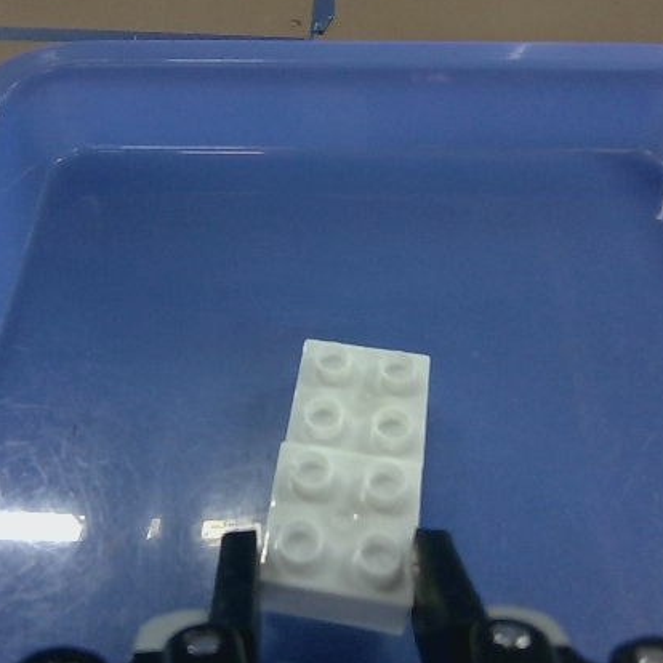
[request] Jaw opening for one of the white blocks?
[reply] 3.2 centimetres
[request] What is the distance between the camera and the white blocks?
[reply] 16.5 centimetres
